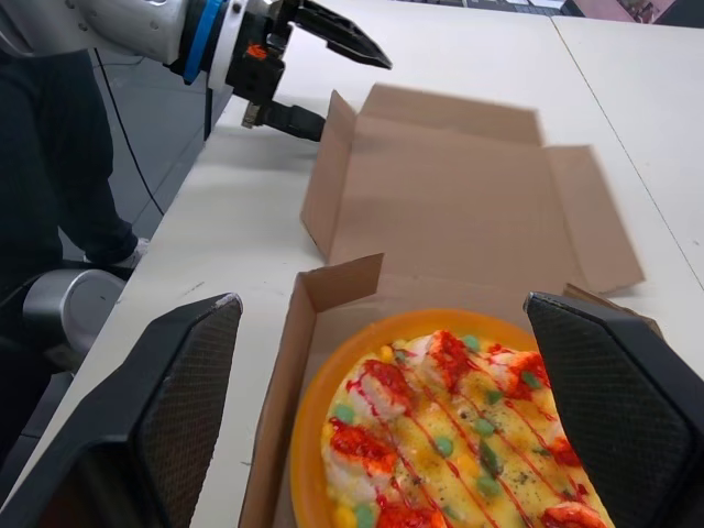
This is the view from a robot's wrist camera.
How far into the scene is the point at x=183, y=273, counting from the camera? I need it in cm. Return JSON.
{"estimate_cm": 29.0}

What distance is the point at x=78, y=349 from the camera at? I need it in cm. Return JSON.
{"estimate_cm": 36.6}

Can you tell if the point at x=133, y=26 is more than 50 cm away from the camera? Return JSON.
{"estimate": false}

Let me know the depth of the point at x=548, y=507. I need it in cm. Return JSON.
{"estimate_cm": 19.3}

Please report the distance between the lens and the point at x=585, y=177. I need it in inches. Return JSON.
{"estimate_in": 14.7}

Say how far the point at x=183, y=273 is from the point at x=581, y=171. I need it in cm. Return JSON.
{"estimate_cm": 34.3}

